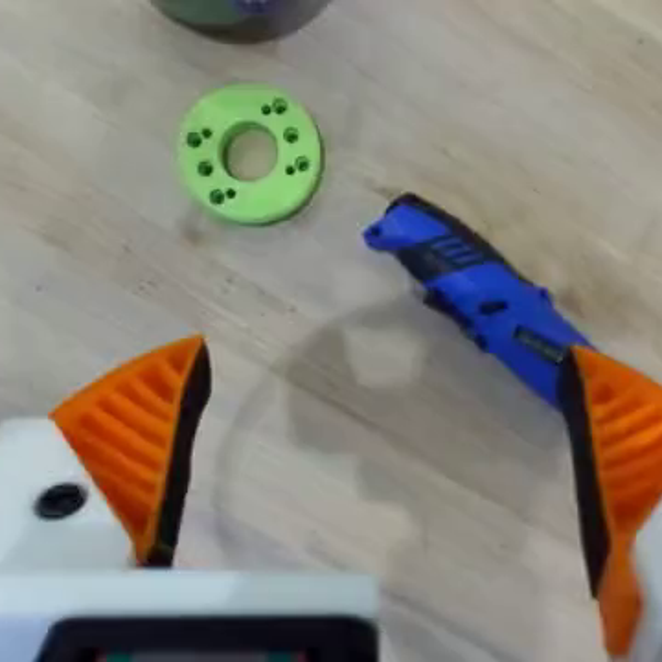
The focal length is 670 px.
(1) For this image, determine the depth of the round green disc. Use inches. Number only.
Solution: 16.5
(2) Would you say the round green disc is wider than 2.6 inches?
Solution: Yes
